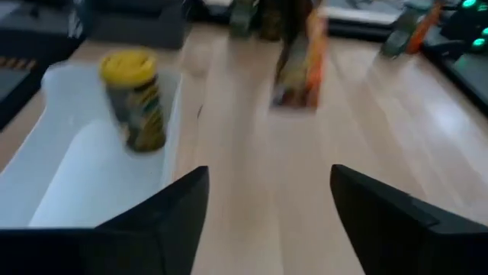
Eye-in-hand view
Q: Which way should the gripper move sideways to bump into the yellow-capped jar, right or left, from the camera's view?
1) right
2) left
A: 2
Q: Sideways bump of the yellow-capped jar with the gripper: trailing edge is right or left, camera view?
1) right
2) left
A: 1
